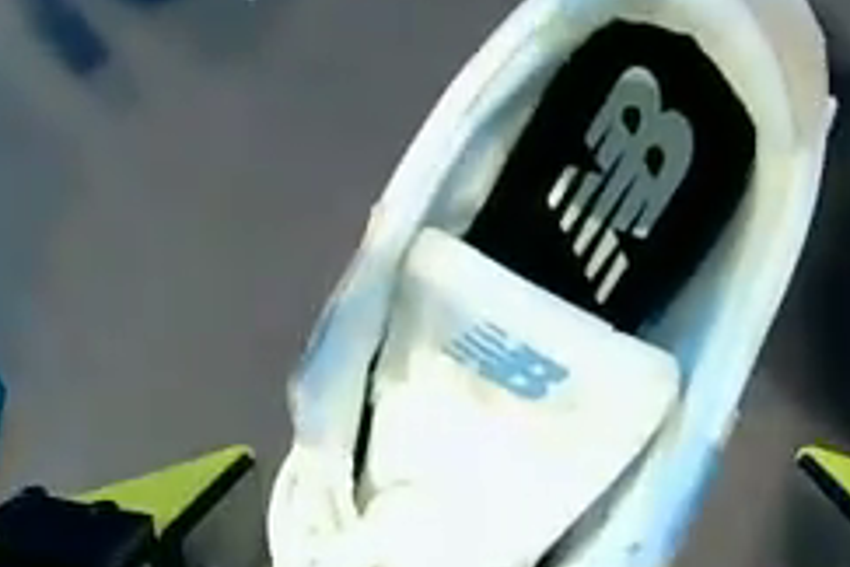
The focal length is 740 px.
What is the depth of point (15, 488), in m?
0.310
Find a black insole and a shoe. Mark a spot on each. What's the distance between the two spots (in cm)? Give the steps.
Black insole: at (624, 180), depth: about 19.5 cm
Shoe: at (547, 320), depth: about 15.2 cm
Gap in the image plane: about 3.6 cm
Depth gap = 19.5 - 15.2 = 4.3 cm
Total distance = sqrt(gap in the image plane^2 + depth gap^2) = sqrt(3.6^2 + 4.3^2) = 5.6 cm
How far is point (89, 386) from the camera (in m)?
0.289
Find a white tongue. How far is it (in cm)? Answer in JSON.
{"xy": [515, 407], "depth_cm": 15.3}
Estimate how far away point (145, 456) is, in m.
0.286
